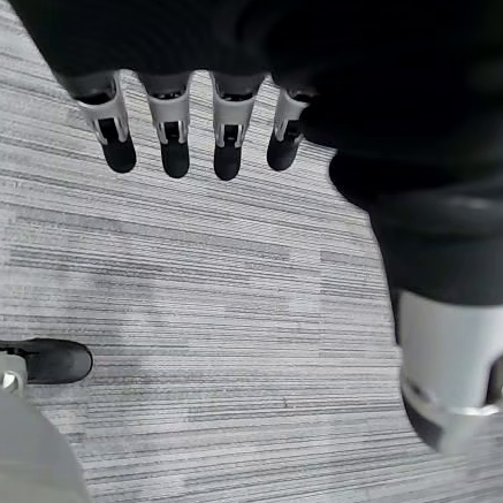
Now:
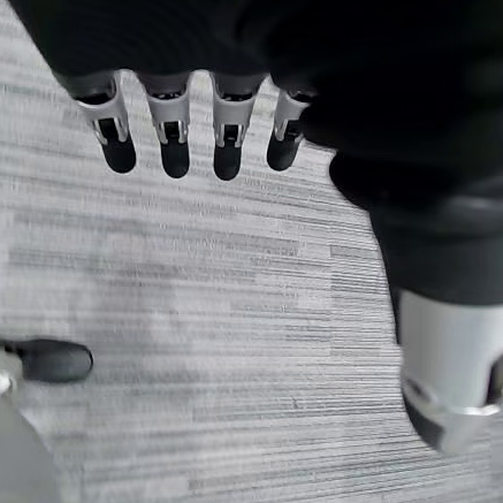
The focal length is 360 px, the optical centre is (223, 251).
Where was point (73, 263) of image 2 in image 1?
[74, 262]
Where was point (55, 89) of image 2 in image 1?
[58, 87]
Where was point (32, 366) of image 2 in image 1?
[34, 366]
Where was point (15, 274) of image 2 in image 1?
[16, 273]
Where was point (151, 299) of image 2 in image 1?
[149, 301]
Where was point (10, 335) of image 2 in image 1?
[11, 334]
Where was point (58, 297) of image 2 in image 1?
[58, 296]
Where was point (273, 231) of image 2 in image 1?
[268, 236]
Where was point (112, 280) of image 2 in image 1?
[111, 280]
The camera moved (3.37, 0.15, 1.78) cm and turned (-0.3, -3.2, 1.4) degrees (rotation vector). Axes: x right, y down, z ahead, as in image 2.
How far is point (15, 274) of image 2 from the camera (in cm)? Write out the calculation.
In image 1: (16, 273)
Lens distortion: small
Corrected for the turn = (16, 273) rotated by (0.3, 3.2, -1.4) degrees = (43, 275)
Disparity in x = 43 - 15 = 28 px
Pixels from centre = 43 - 223 = -180 px
Depth = (focal length * move right - pixels from centre * move ahead) / disparity = (360 * 3.37 - (-180) * 1.78) / 28 = (1213.2 - (-320.4)) / 28 = 1533.6 / 28 = 54.8 cm
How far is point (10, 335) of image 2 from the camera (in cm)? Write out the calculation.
In image 1: (11, 334)
Lens distortion: small
Corrected for the turn = (11, 334) rotated by (0.3, 3.2, -1.4) degrees = (39, 334)
Disparity in x = 39 - 10 = 29 px
Pixels from centre = 39 - 223 = -184 px
Depth = (focal length * move right - pixels from centre * move ahead) / disparity = (360 * 3.37 - (-184) * 1.78) / 29 = (1213.2 - (-327.52)) / 29 = 1540.72 / 29 = 53.1 cm
